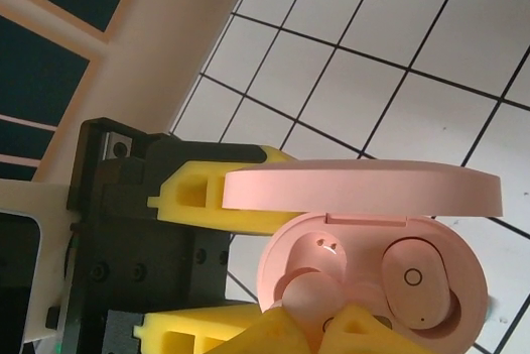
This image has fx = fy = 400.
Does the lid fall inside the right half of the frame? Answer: yes
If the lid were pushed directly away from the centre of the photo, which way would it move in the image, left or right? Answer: right
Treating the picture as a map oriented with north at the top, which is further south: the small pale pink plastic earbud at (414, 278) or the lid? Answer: the small pale pink plastic earbud
